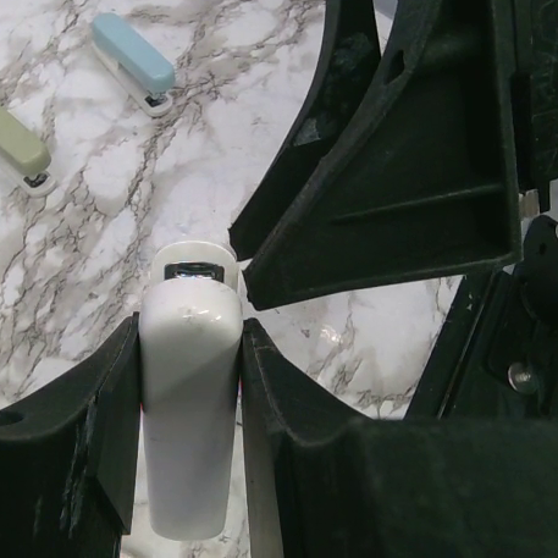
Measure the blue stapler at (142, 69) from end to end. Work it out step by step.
Actual span: about 10.4 cm
Edge pixels: (96, 16), (171, 103)
Span in the image = sqrt((171 - 96)^2 + (103 - 16)^2) = 115 px
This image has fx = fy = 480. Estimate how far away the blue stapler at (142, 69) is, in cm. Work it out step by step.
Depth = focal length * actual span / span in the image = 480 * 10.4 / 115 = 43.4 cm
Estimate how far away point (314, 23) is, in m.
0.553
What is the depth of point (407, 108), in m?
0.132
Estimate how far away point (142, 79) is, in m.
0.431
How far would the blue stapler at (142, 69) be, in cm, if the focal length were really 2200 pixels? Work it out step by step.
Depth = focal length * actual span / span in the image = 2200 * 10.4 / 115 = 199.0 cm
